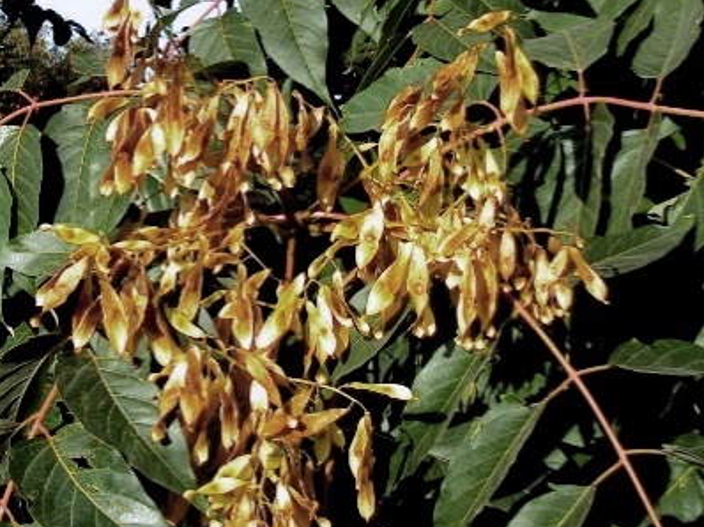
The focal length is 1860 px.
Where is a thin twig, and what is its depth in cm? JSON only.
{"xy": [646, 506], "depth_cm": 83.1}
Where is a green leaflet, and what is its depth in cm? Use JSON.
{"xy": [471, 487], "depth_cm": 82.2}
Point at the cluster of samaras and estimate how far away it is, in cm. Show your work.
Location: (308, 315)
Edge pixels: (160, 432), (499, 13)
Size in pixels = √((499 - 160)² + (432 - 13)²) = 539 px
Actual size ≈ 23.4 cm
Depth = focal length · actual size / size in pixels = 1860 · 23.4 / 539 = 80.7 cm
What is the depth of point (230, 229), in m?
0.829
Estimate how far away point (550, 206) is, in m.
0.928
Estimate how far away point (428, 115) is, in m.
0.803
